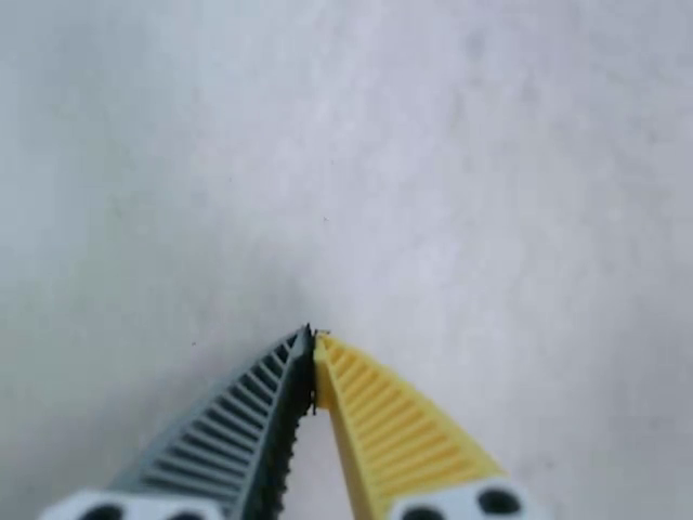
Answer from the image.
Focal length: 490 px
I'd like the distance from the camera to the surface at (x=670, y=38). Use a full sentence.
The depth of the surface at (x=670, y=38) is 160 mm.
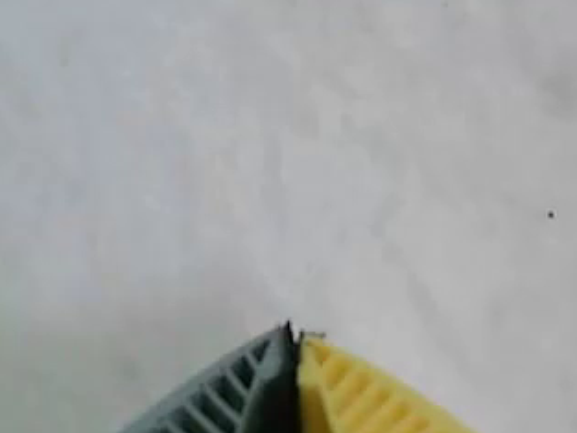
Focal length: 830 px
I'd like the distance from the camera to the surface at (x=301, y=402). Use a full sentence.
The depth of the surface at (x=301, y=402) is 119 mm.
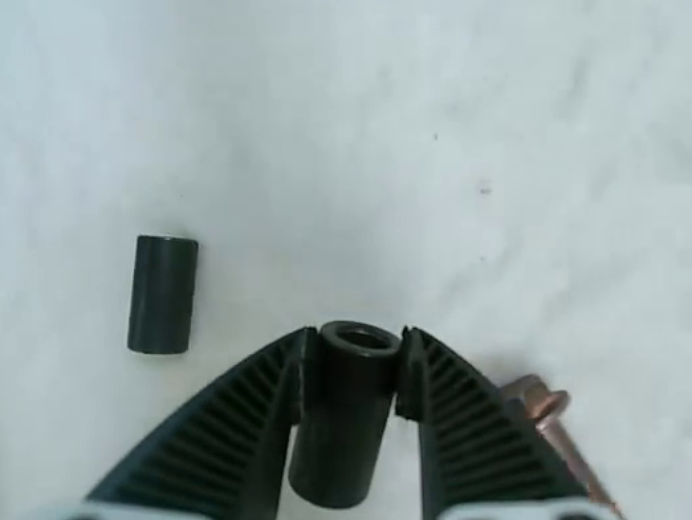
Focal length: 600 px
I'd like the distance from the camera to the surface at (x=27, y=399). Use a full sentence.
The depth of the surface at (x=27, y=399) is 223 mm.
